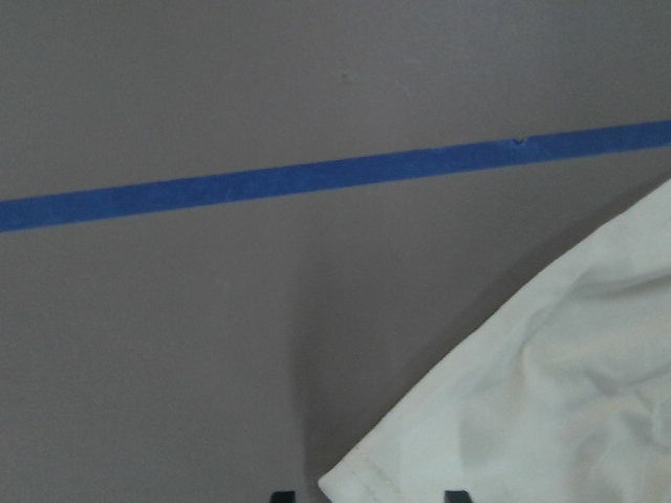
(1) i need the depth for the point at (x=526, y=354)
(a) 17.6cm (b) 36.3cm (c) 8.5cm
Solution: (a)
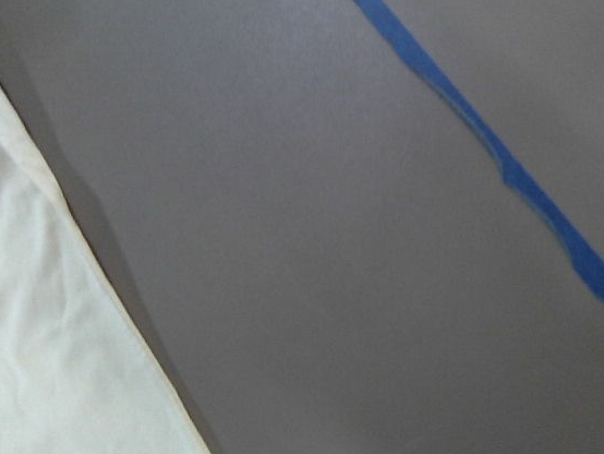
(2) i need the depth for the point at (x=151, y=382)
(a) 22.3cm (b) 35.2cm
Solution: (a)
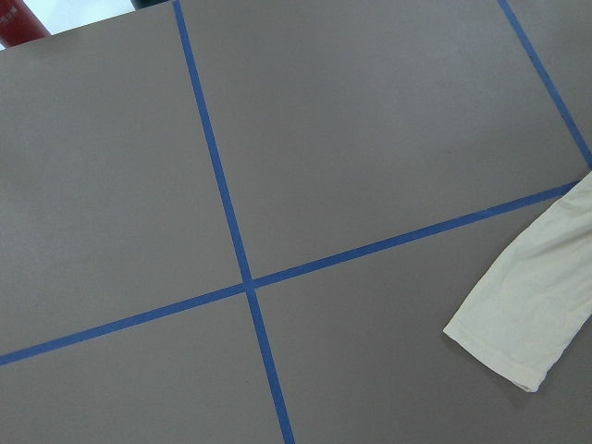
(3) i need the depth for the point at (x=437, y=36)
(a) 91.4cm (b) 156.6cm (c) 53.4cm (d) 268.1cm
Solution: (c)
